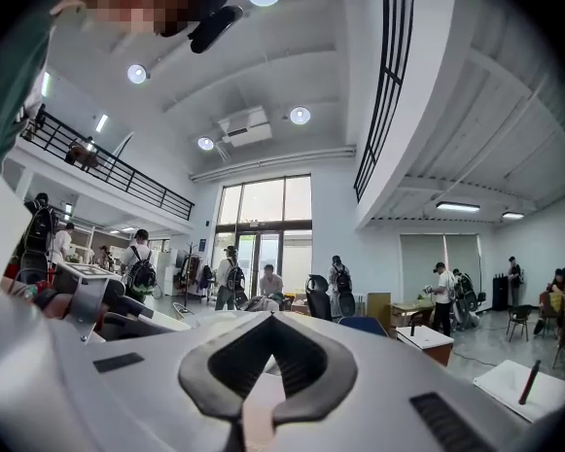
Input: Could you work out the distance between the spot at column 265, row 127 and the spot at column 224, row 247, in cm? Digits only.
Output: 388.5
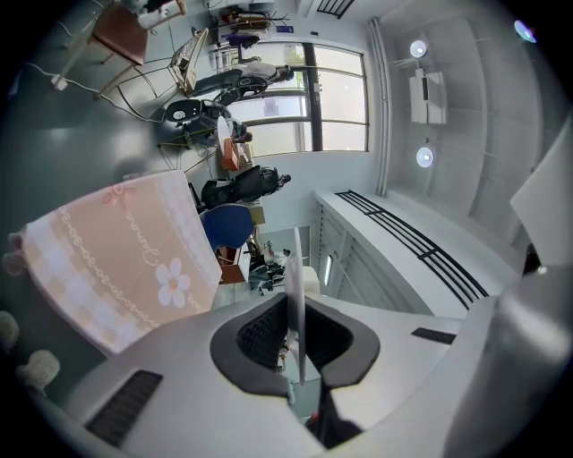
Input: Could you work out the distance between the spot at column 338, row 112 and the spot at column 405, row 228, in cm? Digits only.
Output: 356.1
